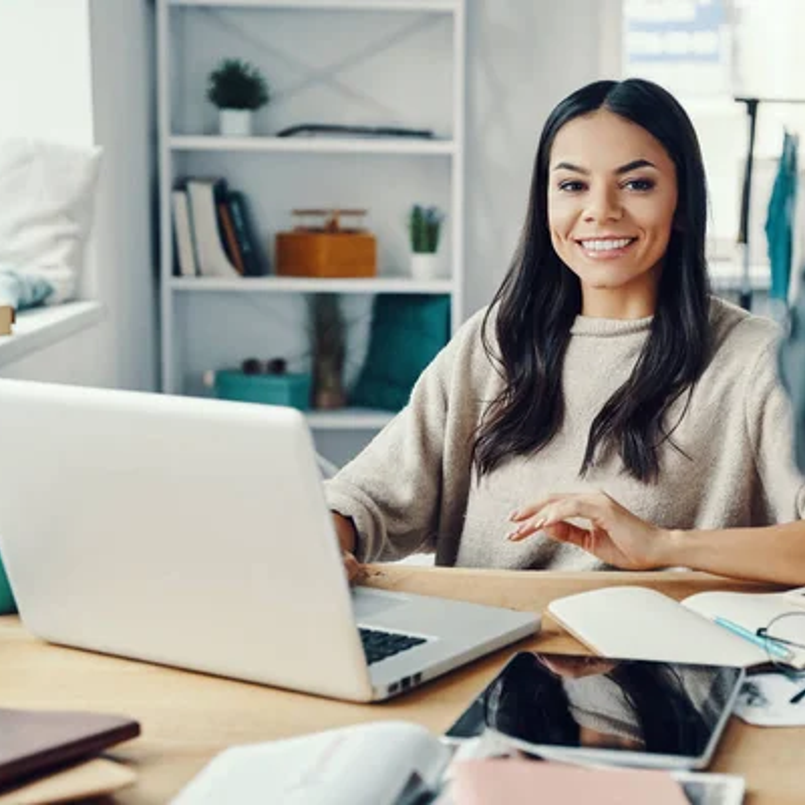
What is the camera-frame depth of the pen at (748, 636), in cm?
121.1
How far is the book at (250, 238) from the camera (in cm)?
389.0
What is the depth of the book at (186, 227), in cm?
377.9
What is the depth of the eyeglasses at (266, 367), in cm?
388.9
